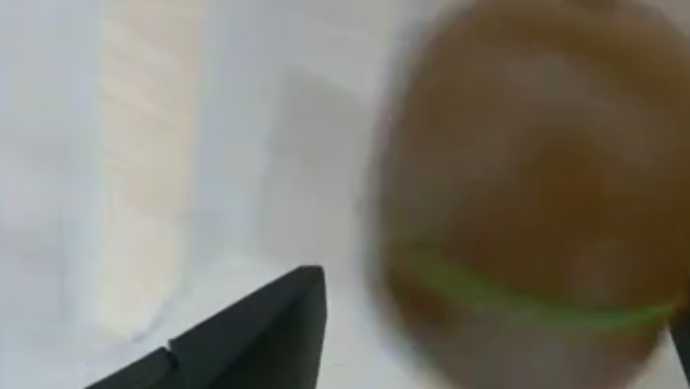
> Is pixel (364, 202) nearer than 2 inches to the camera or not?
No.
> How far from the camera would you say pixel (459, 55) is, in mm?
113
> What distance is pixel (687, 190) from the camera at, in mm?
98
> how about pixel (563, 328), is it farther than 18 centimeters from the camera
No.
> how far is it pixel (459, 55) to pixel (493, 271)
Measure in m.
0.040
